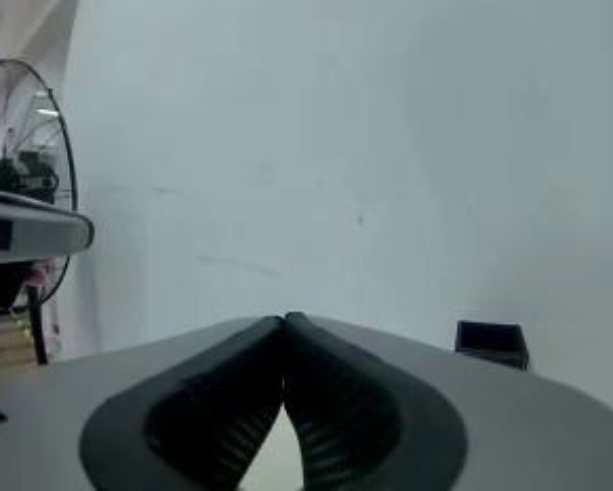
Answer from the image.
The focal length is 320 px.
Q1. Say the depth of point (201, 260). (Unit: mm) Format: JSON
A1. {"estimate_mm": 784}

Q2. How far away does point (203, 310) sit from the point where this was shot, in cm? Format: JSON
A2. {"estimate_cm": 80.7}

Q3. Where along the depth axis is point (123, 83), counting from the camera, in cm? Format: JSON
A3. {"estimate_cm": 93.7}

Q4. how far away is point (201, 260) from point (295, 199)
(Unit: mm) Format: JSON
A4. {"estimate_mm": 325}

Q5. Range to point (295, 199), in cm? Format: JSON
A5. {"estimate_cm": 61.0}

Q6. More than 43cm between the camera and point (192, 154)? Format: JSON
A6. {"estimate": true}

